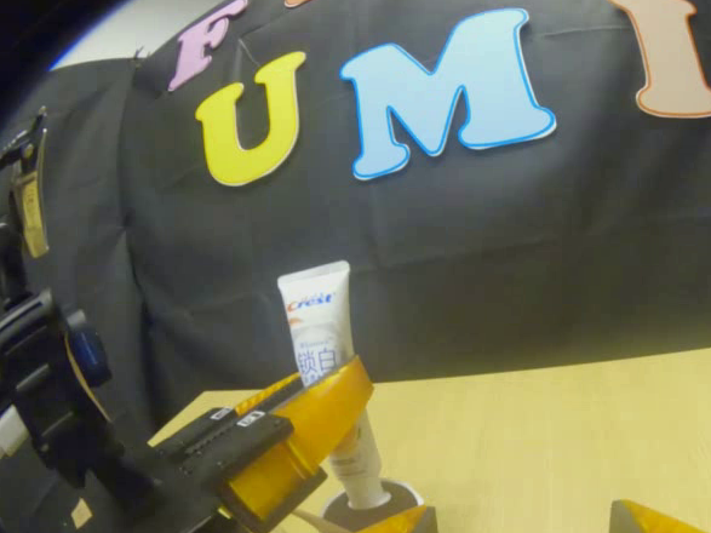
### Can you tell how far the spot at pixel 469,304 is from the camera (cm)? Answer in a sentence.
The spot at pixel 469,304 appears at a camera distance of 62.5 centimetres.

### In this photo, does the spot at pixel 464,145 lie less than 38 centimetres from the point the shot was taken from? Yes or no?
no

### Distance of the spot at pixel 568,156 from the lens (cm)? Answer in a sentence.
From the lens, the spot at pixel 568,156 is about 49.8 centimetres away.

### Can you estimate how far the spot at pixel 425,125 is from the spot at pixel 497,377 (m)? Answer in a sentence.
In the real scene, the spot at pixel 497,377 and the spot at pixel 425,125 are separated by 0.472 metres, point to point.

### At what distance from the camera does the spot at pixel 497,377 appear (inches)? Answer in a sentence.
The range from the camera to the spot at pixel 497,377 is 19.9 inches.

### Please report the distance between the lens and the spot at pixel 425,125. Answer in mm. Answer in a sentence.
The distance from the camera to the spot at pixel 425,125 is 610 millimetres.

